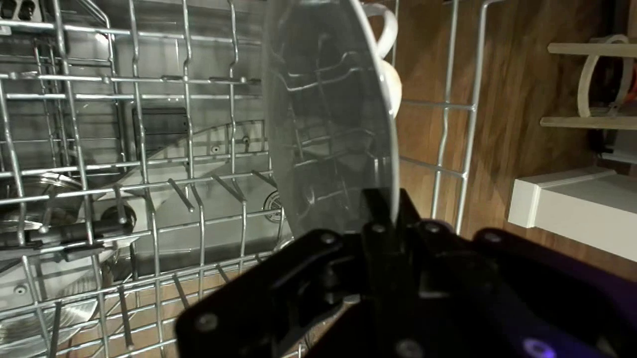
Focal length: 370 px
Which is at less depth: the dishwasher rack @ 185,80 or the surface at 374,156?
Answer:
the surface at 374,156
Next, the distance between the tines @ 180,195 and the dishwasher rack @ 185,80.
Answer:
4.5 inches
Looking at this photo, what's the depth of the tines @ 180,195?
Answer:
14.2 inches
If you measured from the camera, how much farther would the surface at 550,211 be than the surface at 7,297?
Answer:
48.7 inches
